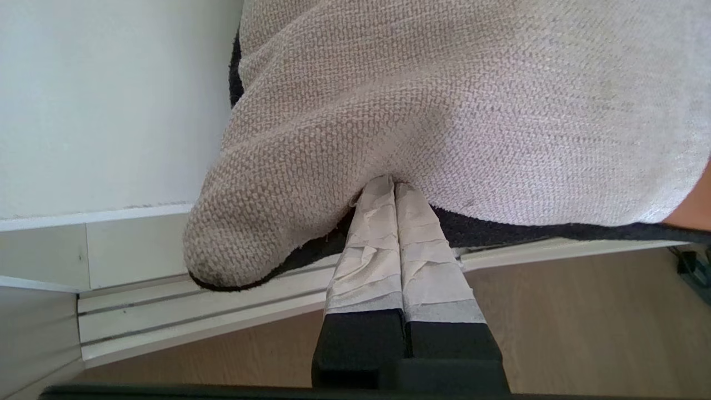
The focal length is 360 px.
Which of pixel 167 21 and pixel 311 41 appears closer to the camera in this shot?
pixel 311 41

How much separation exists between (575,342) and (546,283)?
19.5 centimetres

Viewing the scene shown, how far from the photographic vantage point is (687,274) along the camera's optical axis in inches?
55.65

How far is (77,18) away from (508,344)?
1.065 m

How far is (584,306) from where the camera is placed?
1.149 meters

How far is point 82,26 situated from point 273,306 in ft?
1.762

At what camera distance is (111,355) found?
0.521 meters

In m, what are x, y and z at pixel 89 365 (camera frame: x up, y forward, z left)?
(-0.226, 0.504, 0.375)

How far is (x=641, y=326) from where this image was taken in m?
1.257

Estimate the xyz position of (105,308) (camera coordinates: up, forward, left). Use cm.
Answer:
(-15.3, 52.9, 37.0)

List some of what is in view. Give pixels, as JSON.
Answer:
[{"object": "cream fabric", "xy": [472, 111]}]

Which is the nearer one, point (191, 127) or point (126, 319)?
point (191, 127)

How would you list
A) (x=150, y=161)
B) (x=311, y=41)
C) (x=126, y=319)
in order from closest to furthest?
1. (x=311, y=41)
2. (x=150, y=161)
3. (x=126, y=319)

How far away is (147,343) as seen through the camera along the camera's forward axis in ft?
1.789

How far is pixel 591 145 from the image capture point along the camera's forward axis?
0.156 m

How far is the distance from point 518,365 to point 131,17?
3.577ft

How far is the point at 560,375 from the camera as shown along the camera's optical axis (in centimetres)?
102.6

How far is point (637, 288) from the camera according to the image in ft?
4.243
